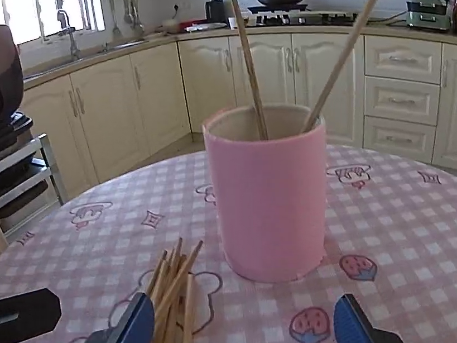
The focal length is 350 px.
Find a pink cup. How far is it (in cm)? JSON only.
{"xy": [270, 187], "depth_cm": 20.4}
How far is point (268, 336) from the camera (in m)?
0.21
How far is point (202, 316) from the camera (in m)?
0.23
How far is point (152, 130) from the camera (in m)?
2.06
